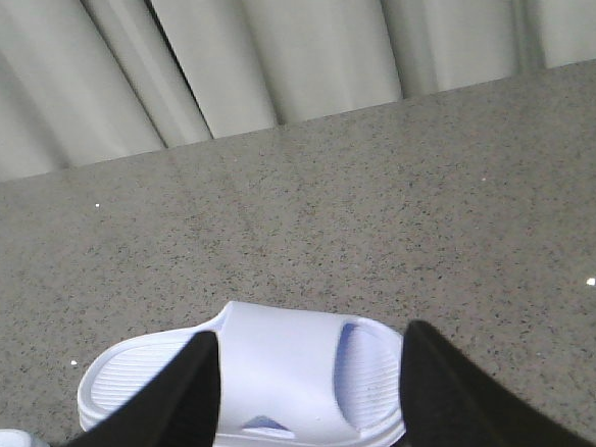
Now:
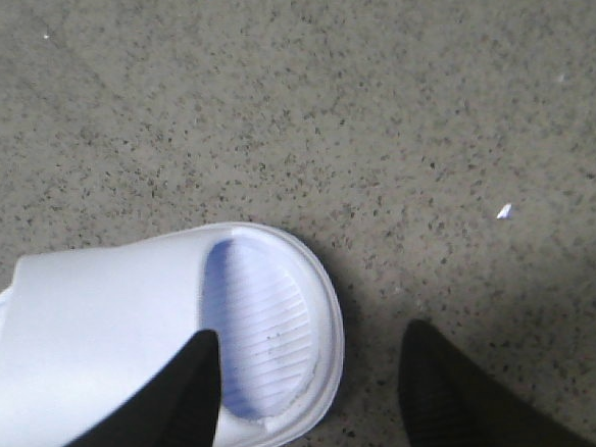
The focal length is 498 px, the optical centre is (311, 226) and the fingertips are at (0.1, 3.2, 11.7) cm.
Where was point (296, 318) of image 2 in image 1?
[391, 378]
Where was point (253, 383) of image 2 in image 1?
[356, 412]
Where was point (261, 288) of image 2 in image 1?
[369, 359]
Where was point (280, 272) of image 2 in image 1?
[384, 350]
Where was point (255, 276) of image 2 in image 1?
[367, 350]
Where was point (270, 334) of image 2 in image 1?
[371, 387]
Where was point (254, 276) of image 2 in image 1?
[366, 350]
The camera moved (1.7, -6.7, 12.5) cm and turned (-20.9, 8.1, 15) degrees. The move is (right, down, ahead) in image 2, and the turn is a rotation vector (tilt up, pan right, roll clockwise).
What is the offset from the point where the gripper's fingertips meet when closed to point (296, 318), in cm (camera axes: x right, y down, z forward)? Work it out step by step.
In image 1: (391, 378)
Lens distortion: small
Corrected for the turn = (391, 378) rotated by (20.9, -8.1, -15) degrees = (330, 177)
Parallax in y = 177 - 318 = -141 px
Pixels from centre = 177 - 226 = -49 px
Depth = (focal length · move down - pixels from centre · move ahead) / parallax = (498 · (-6.7) - (-49) · 12.5) / (-141) = (-3336.6 - (-612.5)) / (-141) = -2724.1 / (-141) = 19.3 cm
Right of the camera = (x - centre x) · depth / focal length = (296 - 311) · 19.3 / 498 = -0.6 cm
Down from the camera = (y - centre y) · depth / focal length = (318 - 226) · 19.3 / 498 = 3.6 cm
From the fingertips = (right, down, depth) - fingertips = (-0.6, 3.6, 19.3) - (0.1, 3.2, 11.7) = (-0.7, 0.4, 7.6) cm
Is that point where the fingertips would close? no
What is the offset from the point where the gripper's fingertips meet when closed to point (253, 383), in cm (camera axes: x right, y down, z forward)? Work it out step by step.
In image 1: (356, 412)
Lens distortion: small
Corrected for the turn = (356, 412) rotated by (20.9, -8.1, -15) degrees = (305, 216)
Parallax in y = 216 - 383 = -167 px
Pixels from centre = 216 - 226 = -10 px
Depth = (focal length · move down - pixels from centre · move ahead) / parallax = (498 · (-6.7) - (-10) · 12.5) / (-167) = (-3336.6 - (-125)) / (-167) = -3211.6 / (-167) = 19.2 cm
Right of the camera = (x - centre x) · depth / focal length = (253 - 311) · 19.2 / 498 = -2.2 cm
Down from the camera = (y - centre y) · depth / focal length = (383 - 226) · 19.2 / 498 = 6.1 cm
From the fingertips = (right, down, depth) - fingertips = (-2.2, 6.1, 19.2) - (0.1, 3.2, 11.7) = (-2.3, 2.9, 7.5) cm
Is that point where the fingertips would close? no
